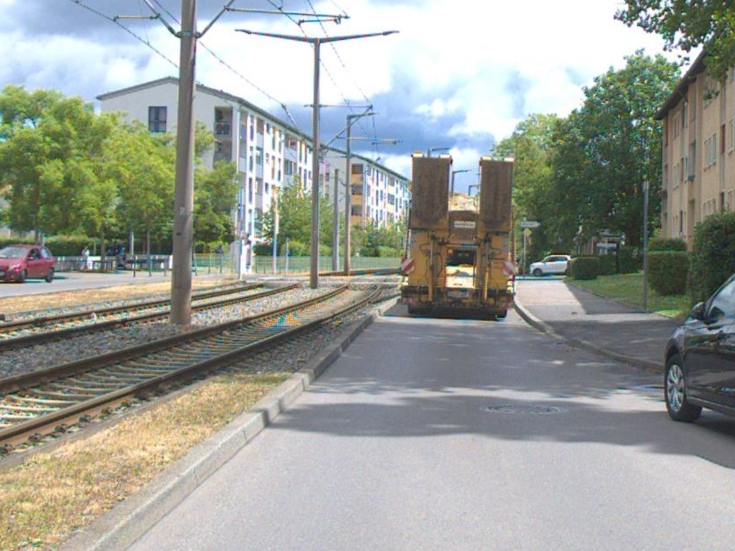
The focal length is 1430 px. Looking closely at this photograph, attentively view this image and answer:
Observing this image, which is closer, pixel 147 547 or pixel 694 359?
pixel 147 547

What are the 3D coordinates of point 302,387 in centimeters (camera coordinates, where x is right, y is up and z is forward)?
(-66, -109, 1486)

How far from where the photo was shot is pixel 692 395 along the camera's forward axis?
1301 cm

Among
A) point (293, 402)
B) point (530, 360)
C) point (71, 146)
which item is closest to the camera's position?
point (293, 402)

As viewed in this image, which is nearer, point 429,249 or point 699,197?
point 429,249

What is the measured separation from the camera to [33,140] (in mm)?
61480

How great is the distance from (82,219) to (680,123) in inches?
1331

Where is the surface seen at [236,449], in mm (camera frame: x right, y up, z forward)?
(-937, -1193, 10503)

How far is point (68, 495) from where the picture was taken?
27.4 feet

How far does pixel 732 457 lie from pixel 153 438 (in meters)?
4.32

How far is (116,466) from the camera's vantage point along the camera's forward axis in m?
9.38

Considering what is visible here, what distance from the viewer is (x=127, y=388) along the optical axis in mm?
17153

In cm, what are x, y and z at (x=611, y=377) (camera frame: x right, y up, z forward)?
(309, -123, 1802)

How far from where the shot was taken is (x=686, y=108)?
248 feet

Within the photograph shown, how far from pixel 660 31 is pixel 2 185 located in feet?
138

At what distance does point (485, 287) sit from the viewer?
3164 centimetres

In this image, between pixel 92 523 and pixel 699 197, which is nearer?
pixel 92 523

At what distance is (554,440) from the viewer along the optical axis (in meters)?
11.5

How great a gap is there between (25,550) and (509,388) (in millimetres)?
9600

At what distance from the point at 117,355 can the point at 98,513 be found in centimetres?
1411

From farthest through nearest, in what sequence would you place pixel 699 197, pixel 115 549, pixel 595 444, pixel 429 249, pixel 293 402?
pixel 699 197 → pixel 429 249 → pixel 293 402 → pixel 595 444 → pixel 115 549

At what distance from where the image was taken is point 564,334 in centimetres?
2639

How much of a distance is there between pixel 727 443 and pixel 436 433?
94.5 inches
